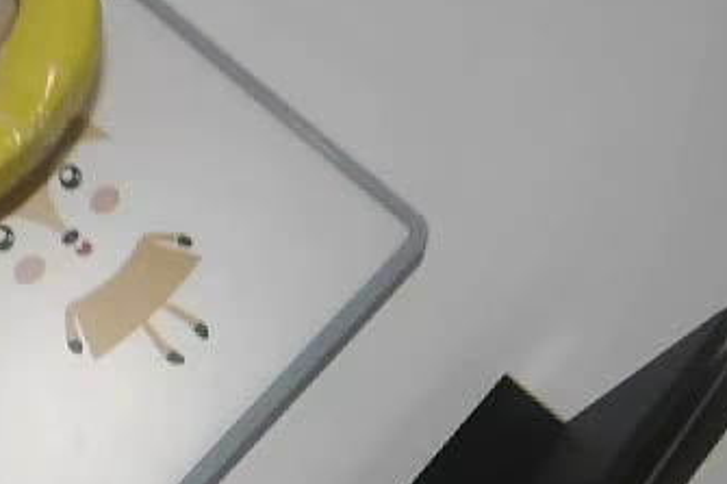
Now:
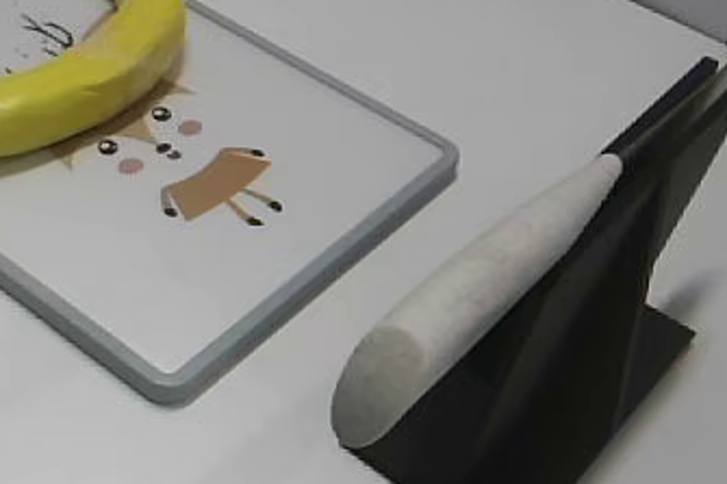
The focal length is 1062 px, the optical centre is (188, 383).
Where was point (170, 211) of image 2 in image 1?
[75, 345]
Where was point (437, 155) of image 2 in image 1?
[402, 235]
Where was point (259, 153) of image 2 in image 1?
[187, 241]
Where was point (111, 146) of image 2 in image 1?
[7, 236]
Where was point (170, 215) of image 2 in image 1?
[74, 351]
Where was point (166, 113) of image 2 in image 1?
[75, 176]
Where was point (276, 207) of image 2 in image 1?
[202, 332]
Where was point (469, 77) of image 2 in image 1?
[458, 84]
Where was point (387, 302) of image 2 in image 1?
[323, 463]
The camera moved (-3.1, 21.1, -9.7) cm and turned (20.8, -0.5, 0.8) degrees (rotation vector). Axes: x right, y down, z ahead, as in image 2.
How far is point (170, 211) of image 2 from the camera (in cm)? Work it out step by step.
In image 1: (75, 345)
Lens distortion: small
Without the rotation = (75, 345) rotated by (-20.8, 0.5, -0.8) degrees = (81, 745)
Parallax in y = 745 - 211 = 534 px
Pixels from centre = 745 - 383 = 362 px
Depth = (focal length · move down - pixels from centre · move ahead) / parallax = (1062 · 21.1 - 362 · (-9.7)) / 534 = (22408.2 - (-3511.4)) / 534 = 25919.6 / 534 = 48.5 cm
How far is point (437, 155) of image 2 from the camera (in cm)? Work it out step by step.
In image 1: (402, 235)
Lens distortion: small
Without the rotation = (402, 235) rotated by (-20.8, 0.5, -0.8) degrees = (416, 622)
Parallax in y = 622 - 155 = 467 px
Pixels from centre = 622 - 383 = 239 px
Depth = (focal length · move down - pixels from centre · move ahead) / parallax = (1062 · 21.1 - 239 · (-9.7)) / 467 = (22408.2 - (-2318.3)) / 467 = 24726.5 / 467 = 52.9 cm
